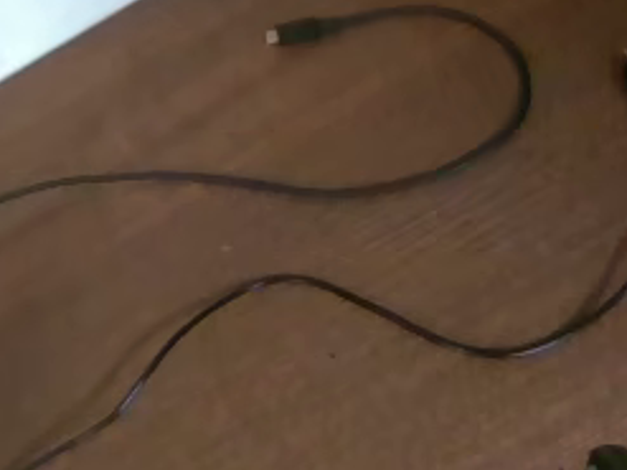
Let me check the distance from the point at (468, 450) to the point at (280, 217). [centimetres] Roughly is fine. Number only. 14
Report the depth value at the point at (587, 435). [centimetres] Roughly is fine. Number only. 36
Estimate the camera's range to the point at (189, 69). [centimetres] Roughly is fine. Number only. 47
Depth reading at the point at (468, 450)? [centimetres] Roughly is fine. Number only. 37
Taking 20 cm as the threshold, is the point at (105, 298) beyond it from the camera? Yes or no? Yes.
The point at (605, 72) — depth? [centimetres] Roughly is fine. Number only. 42
At what distance from the camera does the point at (280, 217) appear? [centimetres] Roughly is fine. Number only. 42
